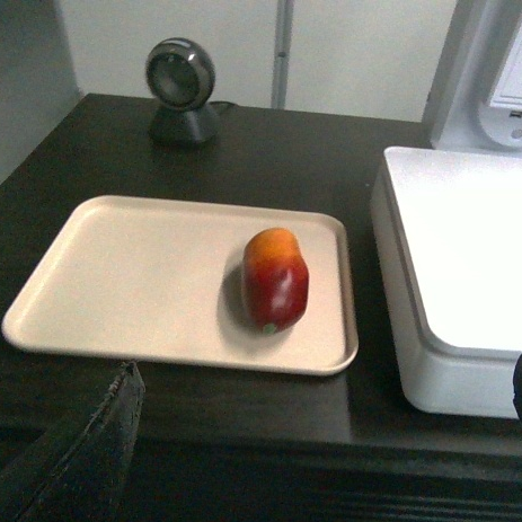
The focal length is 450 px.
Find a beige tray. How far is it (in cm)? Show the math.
Position in the image: (116, 282)
Edge pixels: (34, 270), (352, 297)
Size in pixels = sqrt((352 - 34)^2 + (297 - 270)^2) = 319 px
Physical size: about 29.8 cm
Depth = focal length * physical size / size in pixels = 450 * 29.8 / 319 = 42.0 cm
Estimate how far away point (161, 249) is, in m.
0.472
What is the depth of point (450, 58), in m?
0.536
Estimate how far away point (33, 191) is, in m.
0.537
